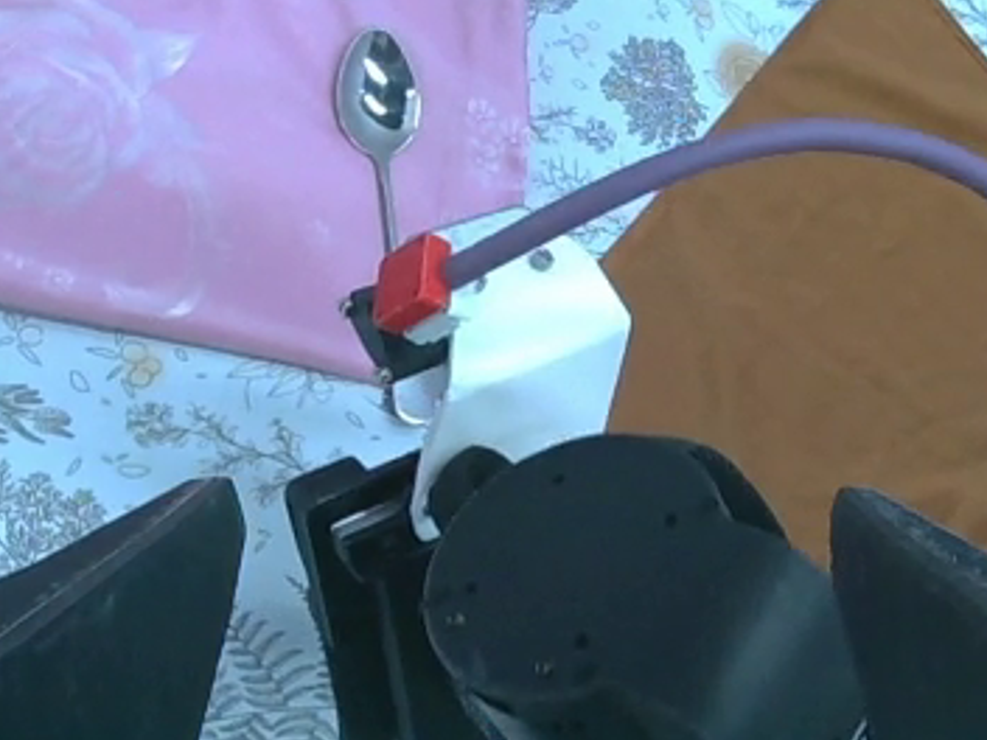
**In this image, is the pink placemat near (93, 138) less than 0.15 m from the tips of the fingers?
A) No B) Yes**
A

**Relative to the gripper, how far over to the left or right is the napkin near (848, 326)?
A) left: 0.157 m B) right: 0.157 m**
B

**Is the silver spoon sitting left or right of the fingertips?
A) left B) right**
A

**camera to the silver spoon distance pls
A) 0.463 m B) 2.168 m C) 0.214 m D) 1.002 m**
A

